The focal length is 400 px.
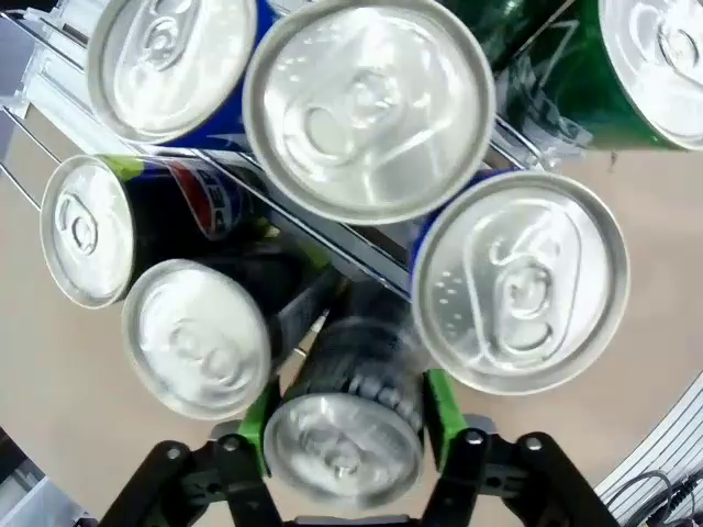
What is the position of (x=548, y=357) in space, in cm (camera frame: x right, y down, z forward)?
(4.7, 2.2, 8.6)

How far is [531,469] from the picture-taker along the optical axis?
86 millimetres

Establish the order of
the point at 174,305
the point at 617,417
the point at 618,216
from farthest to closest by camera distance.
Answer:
1. the point at 617,417
2. the point at 618,216
3. the point at 174,305

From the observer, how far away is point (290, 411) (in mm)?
106

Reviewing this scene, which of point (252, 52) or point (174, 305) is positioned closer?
point (252, 52)

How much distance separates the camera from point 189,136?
0.086 meters

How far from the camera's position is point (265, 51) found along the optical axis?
7.5cm

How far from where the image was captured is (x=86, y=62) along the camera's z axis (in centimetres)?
8.0

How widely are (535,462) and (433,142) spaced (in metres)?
0.083

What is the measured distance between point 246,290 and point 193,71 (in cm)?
6.0

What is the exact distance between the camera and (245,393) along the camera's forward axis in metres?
0.110

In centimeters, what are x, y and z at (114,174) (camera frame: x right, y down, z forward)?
(-7.1, -2.8, 10.1)

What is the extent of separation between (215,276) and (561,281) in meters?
0.088

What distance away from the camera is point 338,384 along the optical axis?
10.8 cm

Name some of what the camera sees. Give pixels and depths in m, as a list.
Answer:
- dark can [344, 422]: 0.104 m

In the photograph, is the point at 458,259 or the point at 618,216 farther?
the point at 618,216

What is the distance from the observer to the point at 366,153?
7.8 cm

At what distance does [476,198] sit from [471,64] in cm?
2.8
